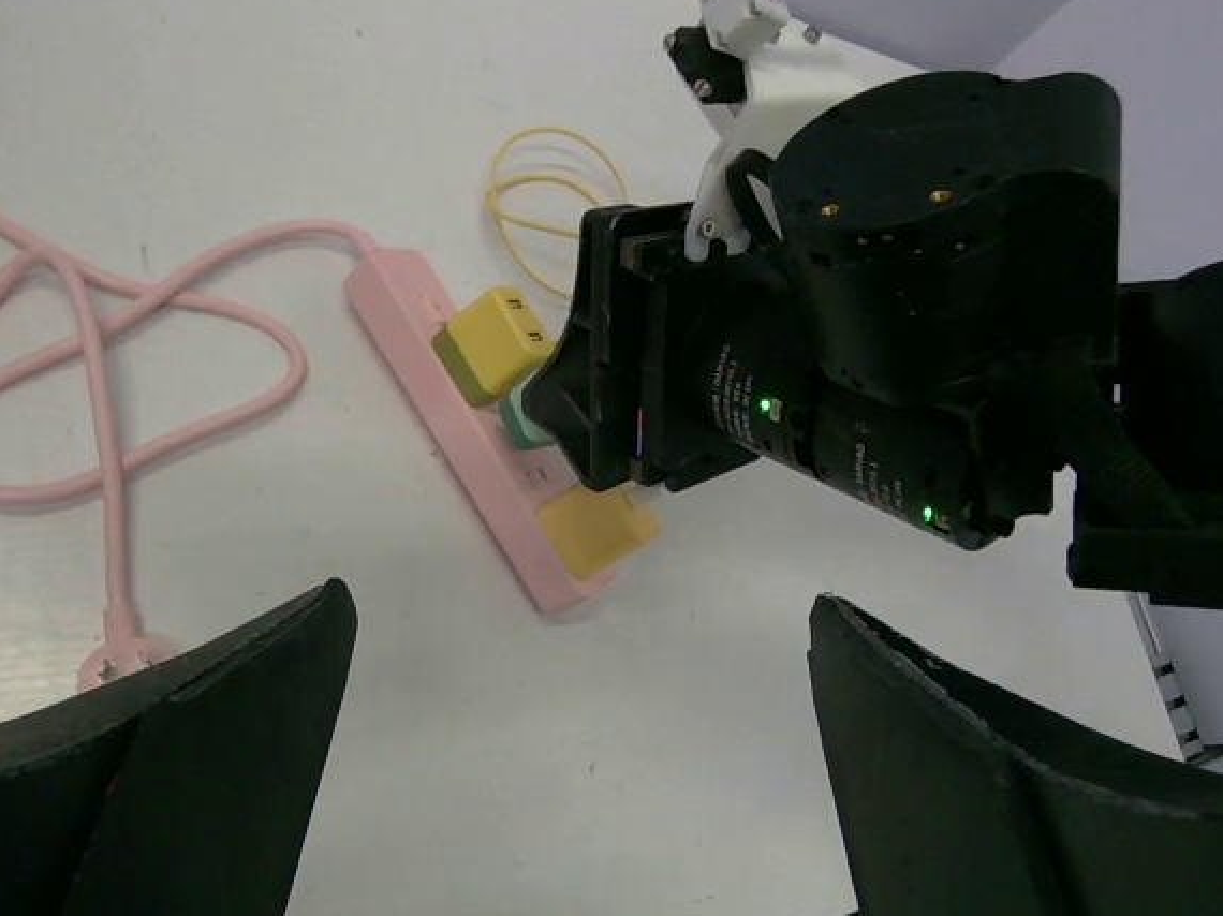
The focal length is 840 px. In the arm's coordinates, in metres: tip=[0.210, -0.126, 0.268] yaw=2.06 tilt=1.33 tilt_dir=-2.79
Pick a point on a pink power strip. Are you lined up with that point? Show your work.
Pink power strip: pixel (398, 299)
Where the gripper would land if it went straight down: (288, 758)
Gap right in the picture ≈ 0.009 m
Gap up in the picture ≈ 0.216 m
Picture right, in the arm's axes = (cos(yaw), sin(yaw)) = (cos(2.06), sin(2.06)) = (-0.470, 0.883)
Picture up, in the arm's axes = (-sin(yaw), cos(yaw)) = (-0.883, -0.470)
Move = gap right × picture right + gap up × picture up = 0.009 × (-0.470, 0.883) + 0.216 × (-0.883, -0.470) = (-0.195, -0.094) m
Goal = tip + move = (0.210, -0.126) + (-0.195, -0.094) = (0.015, -0.220) m
Distance to move = √((-0.195)² + (-0.094)²) = 0.216 m
Lined up (within 0.02 m)? 0.216 ≥ 0.02, so no
